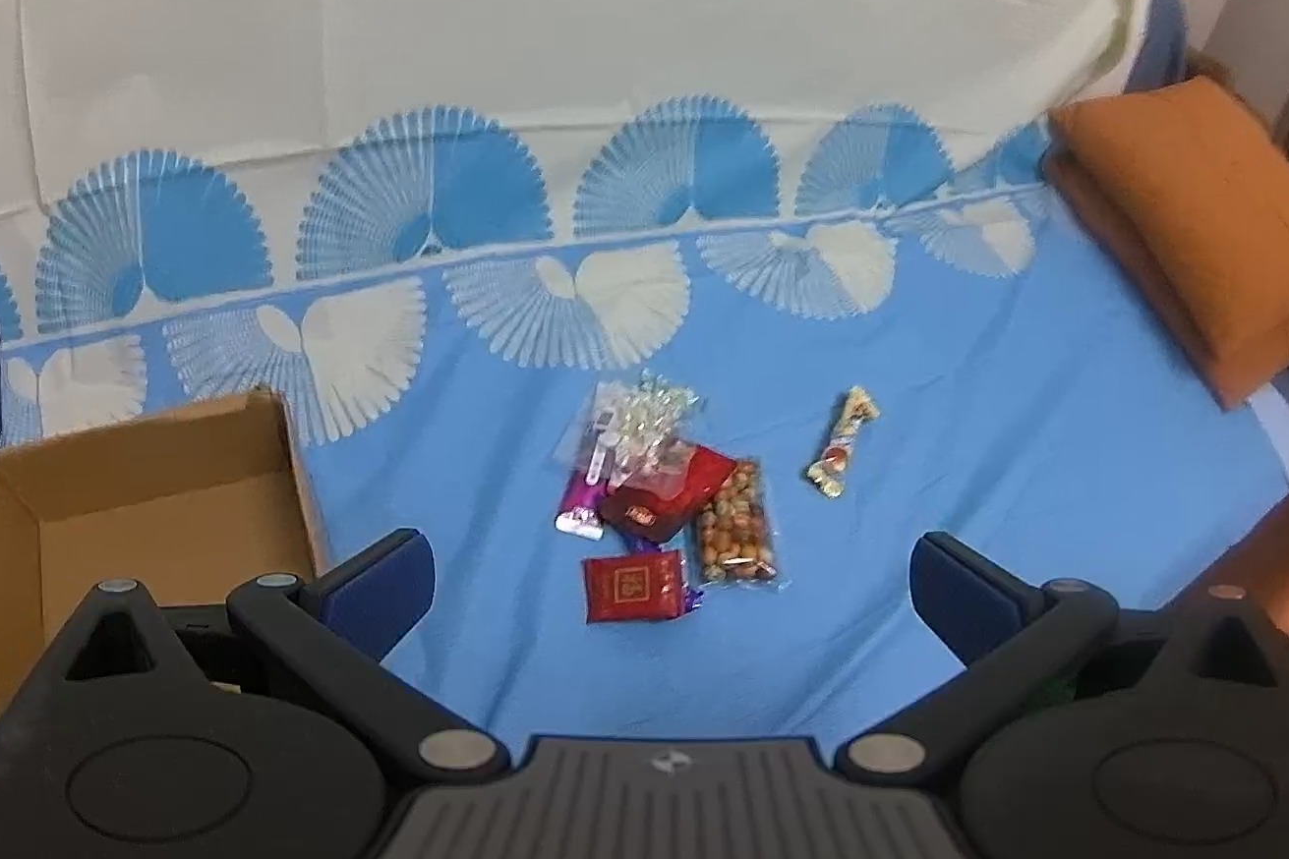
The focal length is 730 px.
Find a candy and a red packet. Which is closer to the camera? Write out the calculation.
Candy: at (824, 473), depth ≈ 69.1 cm
Red packet: at (627, 588), depth ≈ 56.7 cm
Comparison: 56.7 < 69.1
Closer to the camera: red packet
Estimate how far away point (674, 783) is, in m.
0.055
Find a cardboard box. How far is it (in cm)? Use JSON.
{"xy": [191, 499], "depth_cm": 51.7}
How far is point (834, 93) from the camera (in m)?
0.867
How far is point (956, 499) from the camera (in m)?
0.699
